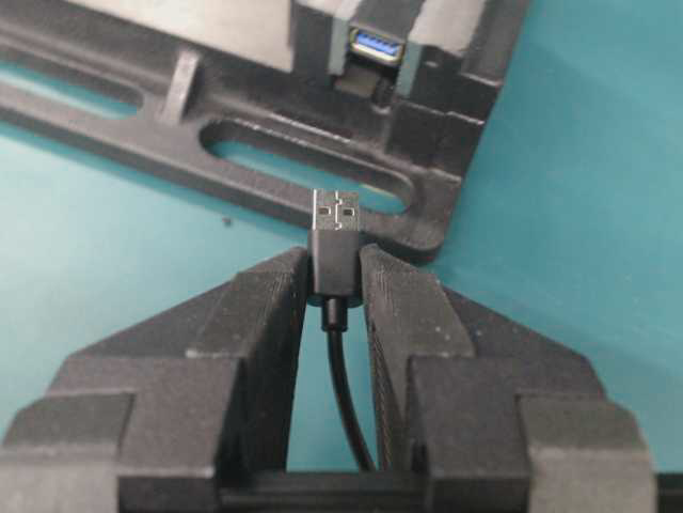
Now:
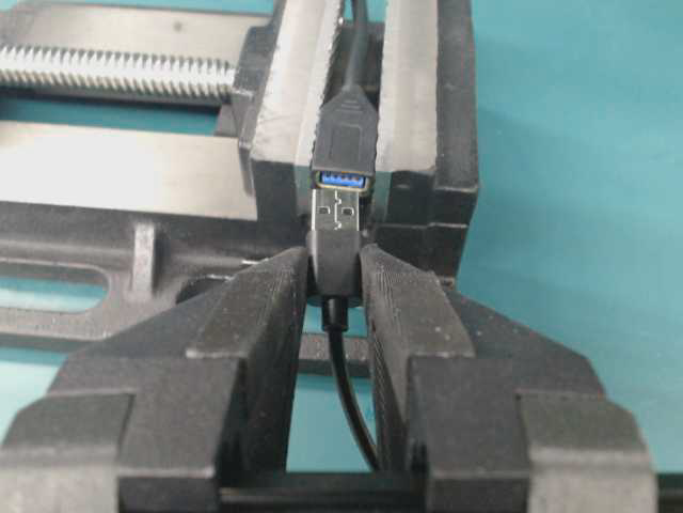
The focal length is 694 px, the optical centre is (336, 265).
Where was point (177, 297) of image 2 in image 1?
[201, 130]
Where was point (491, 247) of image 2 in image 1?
[510, 166]
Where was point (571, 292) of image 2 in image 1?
[573, 223]
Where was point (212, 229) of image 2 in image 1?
[249, 73]
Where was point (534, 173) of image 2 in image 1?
[576, 114]
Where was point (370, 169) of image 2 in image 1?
[404, 37]
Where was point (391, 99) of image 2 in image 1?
out of view
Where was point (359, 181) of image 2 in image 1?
[391, 48]
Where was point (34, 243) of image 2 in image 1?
[88, 51]
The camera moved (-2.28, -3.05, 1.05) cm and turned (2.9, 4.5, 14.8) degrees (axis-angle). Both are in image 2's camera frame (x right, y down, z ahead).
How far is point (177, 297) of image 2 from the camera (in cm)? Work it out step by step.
Match in image 1: (201, 130)
Lens distortion: small
Without the rotation = (201, 130) rotated by (-2.9, -4.5, -14.8) degrees = (119, 210)
Parallax in y = 210 - 297 = -87 px
Pixels from centre = 210 - 265 = -55 px
Depth = (focal length · move down - pixels from centre · move ahead) / parallax = (694 · (-3.05) - (-55) · 1.05) / (-87) = (-2116.7 - (-57.75)) / (-87) = -2058.95 / (-87) = 23.7 cm
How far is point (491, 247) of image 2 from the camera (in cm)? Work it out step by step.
Match in image 1: (510, 166)
Lens distortion: small
Without the rotation = (510, 166) rotated by (-2.9, -4.5, -14.8) degrees = (427, 169)
Parallax in y = 169 - 247 = -78 px
Pixels from centre = 169 - 265 = -96 px
Depth = (focal length · move down - pixels from centre · move ahead) / parallax = (694 · (-3.05) - (-96) · 1.05) / (-78) = (-2116.7 - (-100.8)) / (-78) = -2015.9 / (-78) = 25.8 cm
